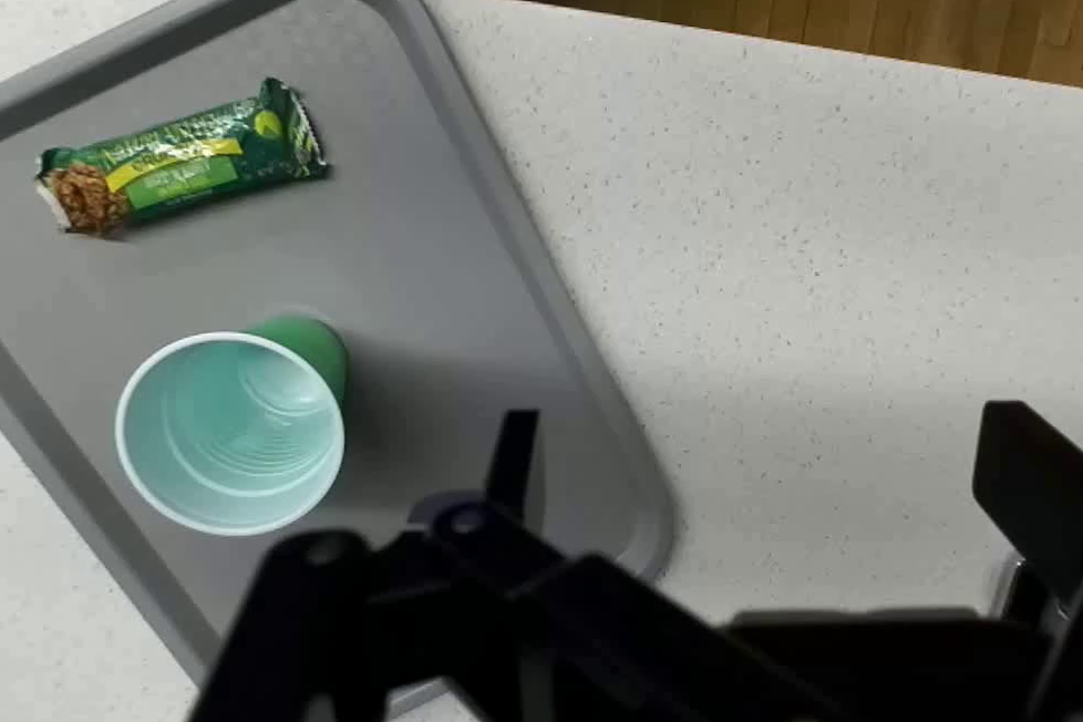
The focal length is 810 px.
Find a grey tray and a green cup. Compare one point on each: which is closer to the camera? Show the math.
Grey tray: pixel (392, 248), depth ~ 45.3 cm
Green cup: pixel (229, 423), depth ~ 40.5 cm
Comparison: 40.5 < 45.3
Answer: green cup
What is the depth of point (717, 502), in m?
0.522
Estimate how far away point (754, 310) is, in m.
0.493
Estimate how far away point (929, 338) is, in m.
0.515
